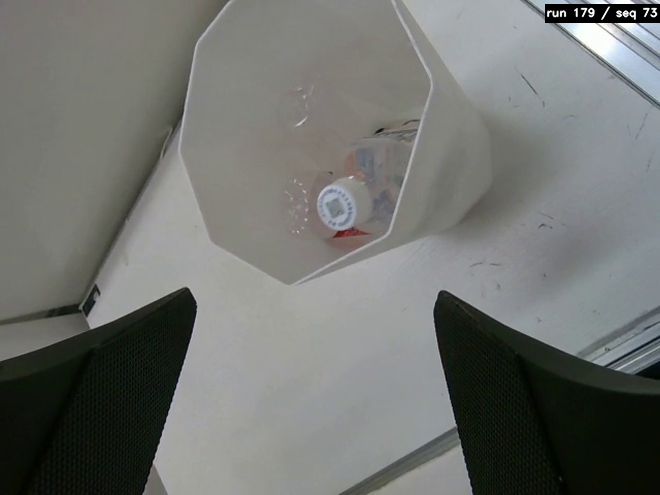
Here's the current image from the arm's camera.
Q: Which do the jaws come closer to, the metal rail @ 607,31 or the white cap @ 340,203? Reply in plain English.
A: That would be the white cap.
